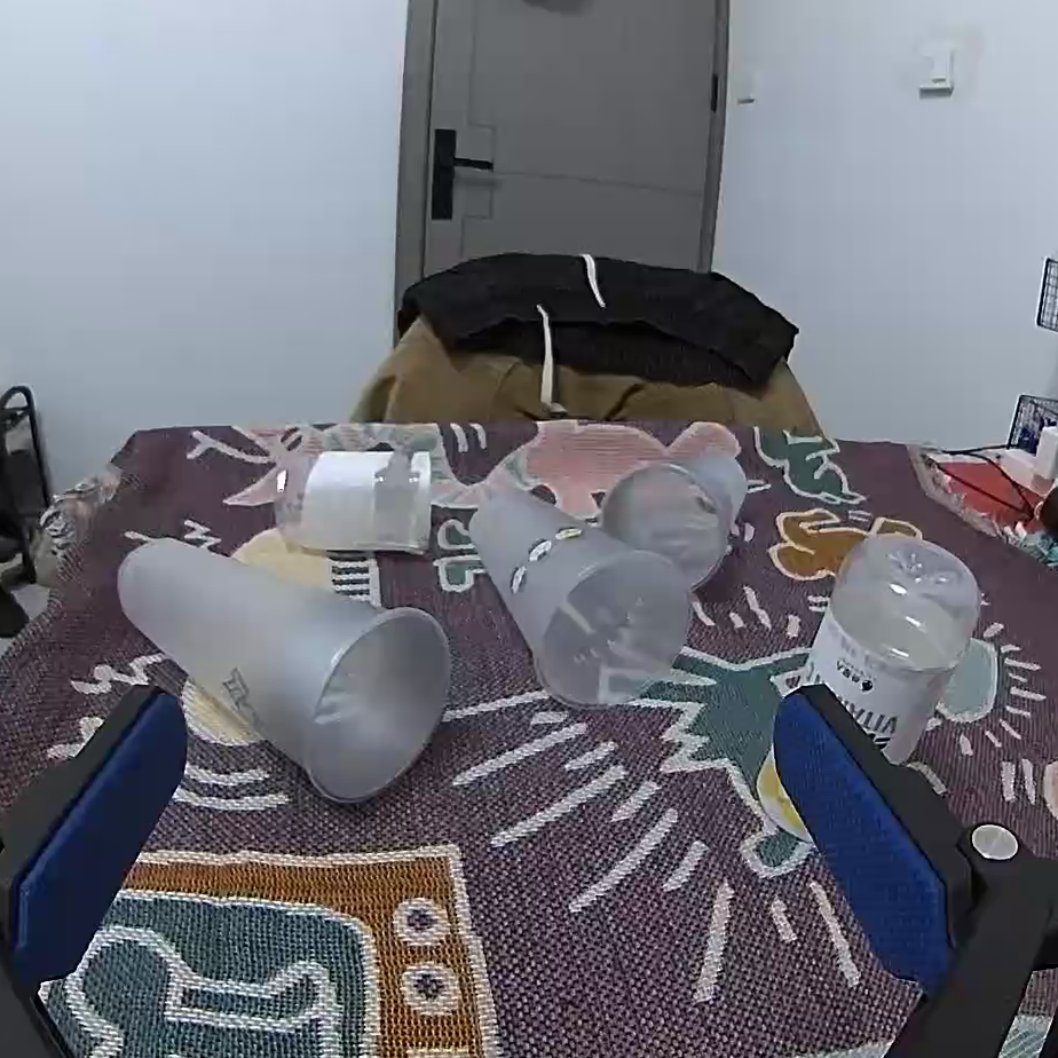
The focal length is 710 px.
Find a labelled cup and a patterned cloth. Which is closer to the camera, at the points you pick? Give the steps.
Labelled cup: at (676, 506), depth: about 42.9 cm
Patterned cloth: at (568, 950), depth: about 21.1 cm
Compare the depths: 21.1 < 42.9
Closer to the camera: patterned cloth
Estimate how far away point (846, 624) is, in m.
0.225
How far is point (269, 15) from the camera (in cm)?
138.9
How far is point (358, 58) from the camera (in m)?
1.480
